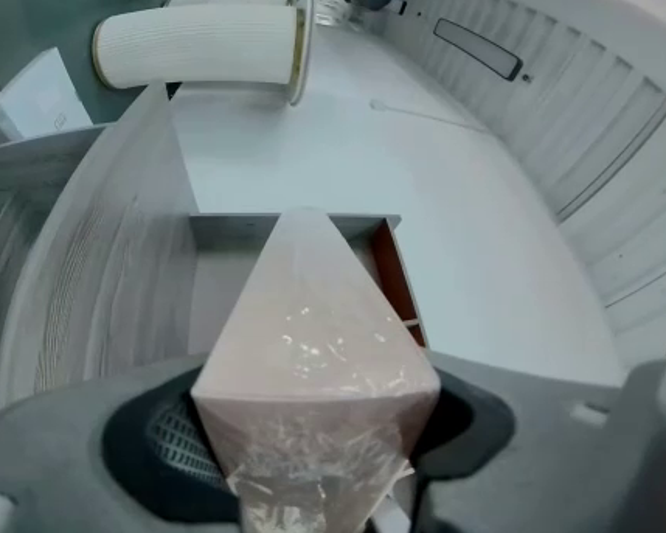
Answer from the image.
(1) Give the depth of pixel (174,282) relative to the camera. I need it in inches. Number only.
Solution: 17.3
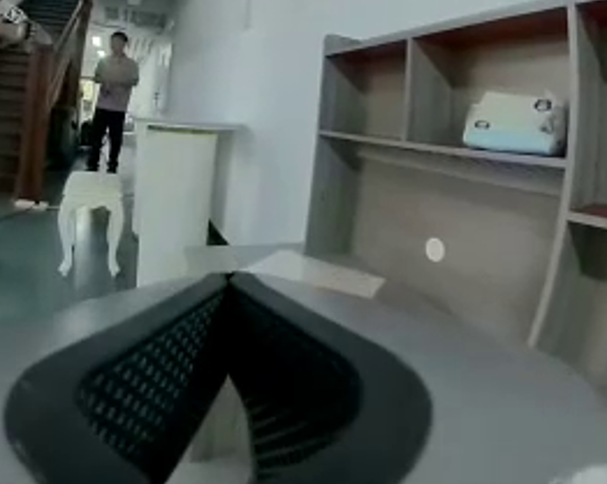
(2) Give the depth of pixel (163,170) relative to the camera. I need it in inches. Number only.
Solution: 51.1
